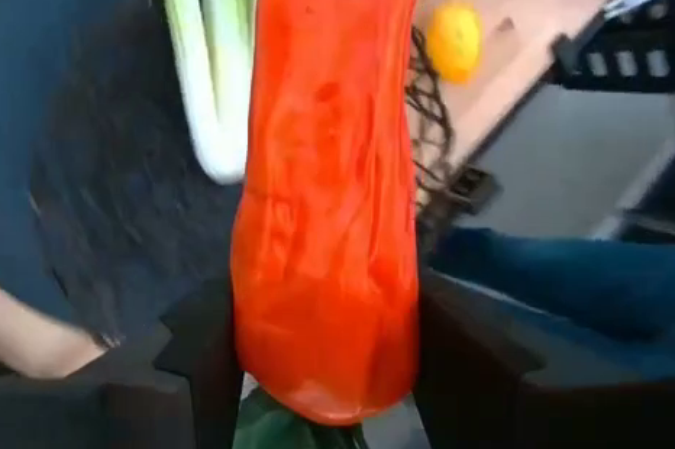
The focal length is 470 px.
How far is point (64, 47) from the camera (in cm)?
33.9
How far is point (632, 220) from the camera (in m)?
2.128
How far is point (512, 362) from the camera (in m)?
0.059
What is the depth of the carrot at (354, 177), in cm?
8.4
